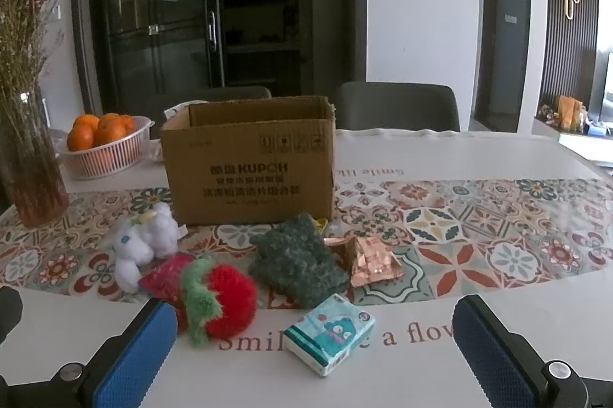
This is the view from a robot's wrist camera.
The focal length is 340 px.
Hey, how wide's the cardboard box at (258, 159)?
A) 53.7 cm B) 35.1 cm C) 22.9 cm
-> C)
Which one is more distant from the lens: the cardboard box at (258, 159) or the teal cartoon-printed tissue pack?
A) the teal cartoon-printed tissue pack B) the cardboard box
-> B)
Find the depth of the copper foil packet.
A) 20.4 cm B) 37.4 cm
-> B)
